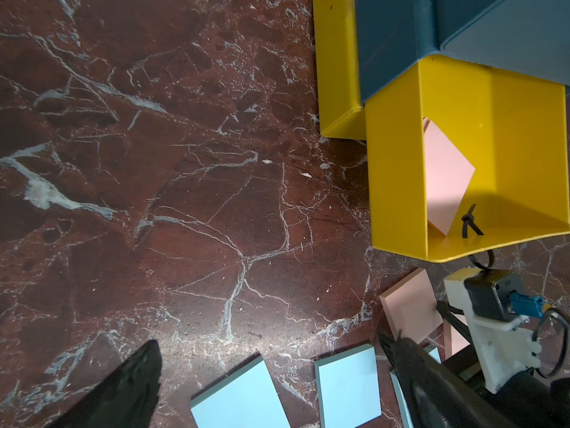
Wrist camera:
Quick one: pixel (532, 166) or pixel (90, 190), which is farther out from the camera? pixel (532, 166)
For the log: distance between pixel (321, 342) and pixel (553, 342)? 480 mm
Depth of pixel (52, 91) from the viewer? 203 mm
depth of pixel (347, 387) 278 mm
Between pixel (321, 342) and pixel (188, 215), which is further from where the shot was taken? pixel (321, 342)
